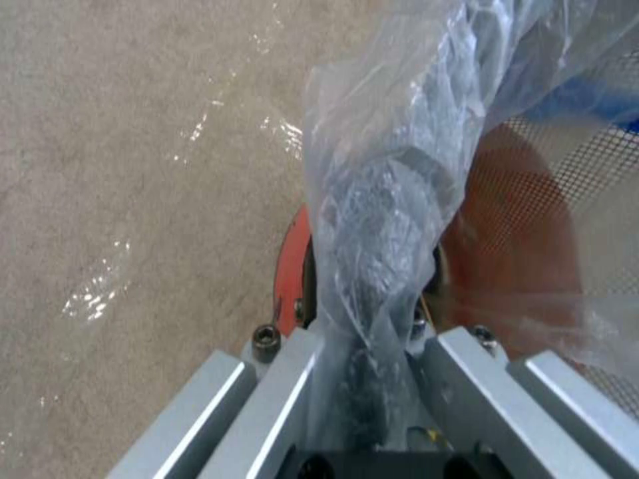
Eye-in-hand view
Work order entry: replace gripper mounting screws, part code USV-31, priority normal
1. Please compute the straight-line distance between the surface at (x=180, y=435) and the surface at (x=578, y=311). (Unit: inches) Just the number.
8.4
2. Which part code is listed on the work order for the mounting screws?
USV-31
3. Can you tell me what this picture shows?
A close-up view past metal gripper fingers shows crumpled clear plastic between them, with a speckled beige surface on the left and a mesh and a reddish round shape on the right.
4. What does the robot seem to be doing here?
Gripping or lifting clear plastic wrap
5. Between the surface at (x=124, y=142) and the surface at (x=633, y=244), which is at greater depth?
surface at (x=124, y=142)
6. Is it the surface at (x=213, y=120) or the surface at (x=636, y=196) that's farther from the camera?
surface at (x=213, y=120)
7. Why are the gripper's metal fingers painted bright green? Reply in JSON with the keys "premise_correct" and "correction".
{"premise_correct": false, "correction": "The metal fingers are silver-grey, not bright green."}
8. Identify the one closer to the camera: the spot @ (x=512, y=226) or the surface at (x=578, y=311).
surface at (x=578, y=311)
